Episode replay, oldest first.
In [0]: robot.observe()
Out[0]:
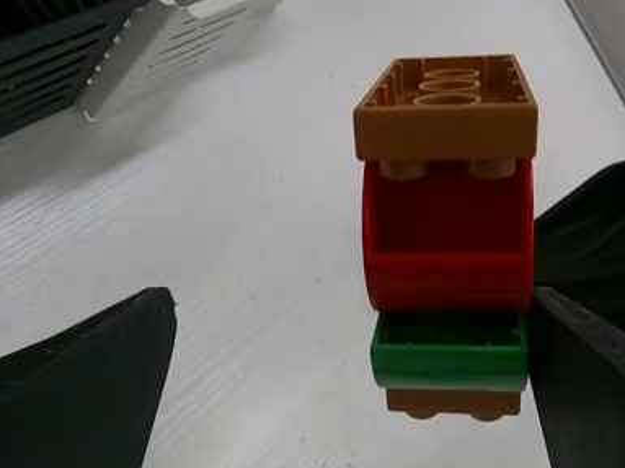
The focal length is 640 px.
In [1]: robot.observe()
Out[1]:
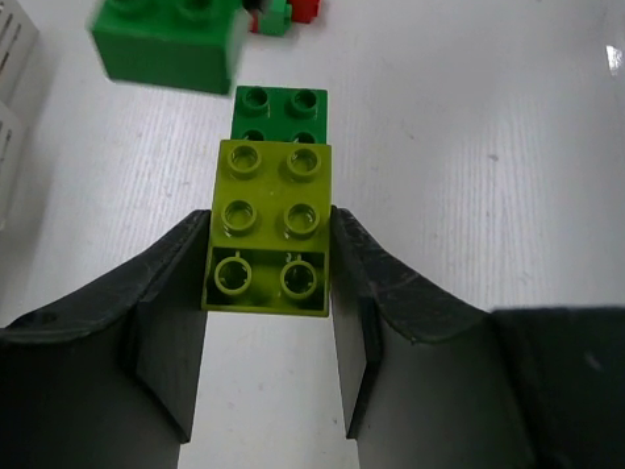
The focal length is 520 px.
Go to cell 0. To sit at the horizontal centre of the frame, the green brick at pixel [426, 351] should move left.
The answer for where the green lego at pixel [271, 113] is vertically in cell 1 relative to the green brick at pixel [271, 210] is up.
